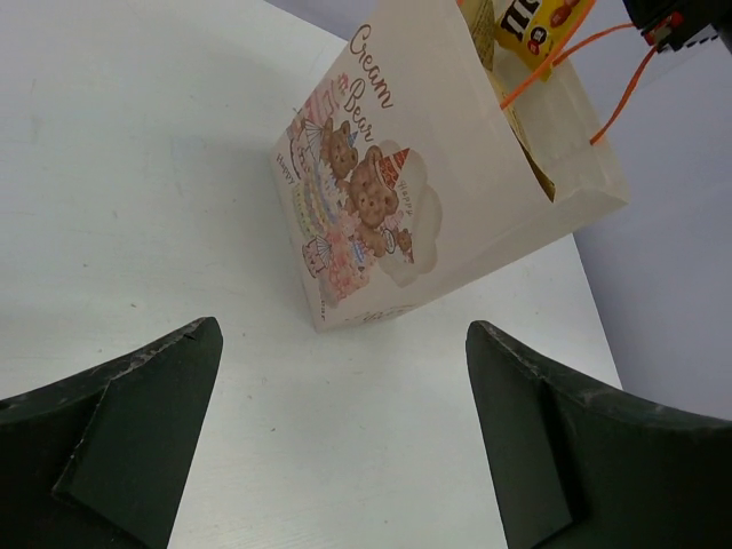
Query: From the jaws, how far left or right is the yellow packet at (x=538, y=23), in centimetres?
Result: right by 13.4 centimetres
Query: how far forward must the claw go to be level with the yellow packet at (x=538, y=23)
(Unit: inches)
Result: 10.5 inches
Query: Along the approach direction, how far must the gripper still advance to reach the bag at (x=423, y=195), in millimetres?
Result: 160 millimetres
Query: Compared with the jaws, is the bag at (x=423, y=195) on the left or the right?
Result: right
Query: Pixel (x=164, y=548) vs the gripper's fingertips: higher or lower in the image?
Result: lower
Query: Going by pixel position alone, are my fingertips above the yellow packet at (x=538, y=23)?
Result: no
